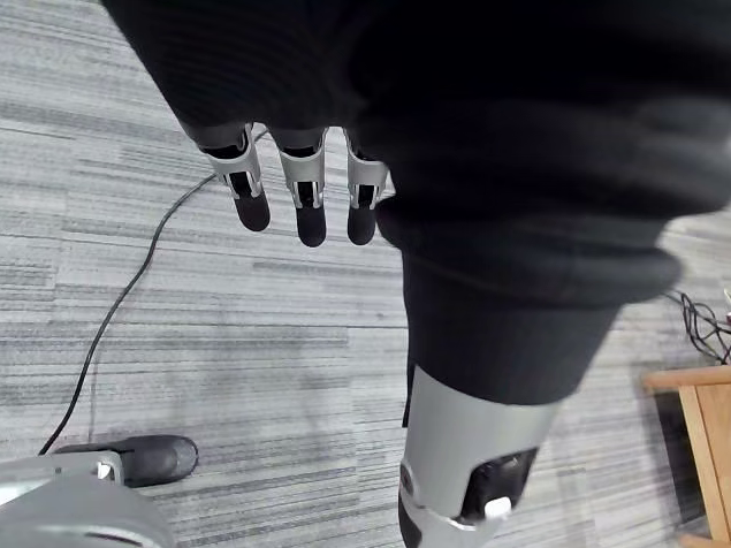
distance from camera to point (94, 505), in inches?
8.8 in
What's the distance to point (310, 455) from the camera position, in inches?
23.3 in
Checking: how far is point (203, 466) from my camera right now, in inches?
21.0 in
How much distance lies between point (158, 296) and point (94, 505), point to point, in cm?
42.7 cm
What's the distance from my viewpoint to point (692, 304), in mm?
1187 mm
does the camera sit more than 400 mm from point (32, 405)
yes
